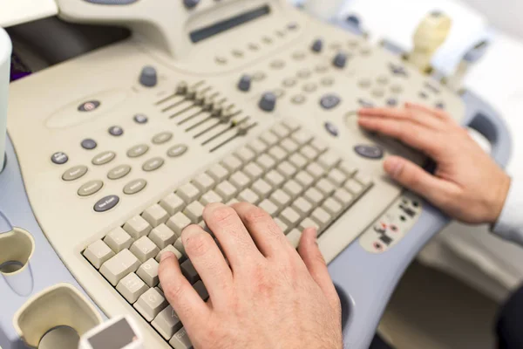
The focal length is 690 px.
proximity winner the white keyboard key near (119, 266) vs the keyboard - the white keyboard key
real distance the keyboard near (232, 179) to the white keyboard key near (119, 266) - 5.2 inches
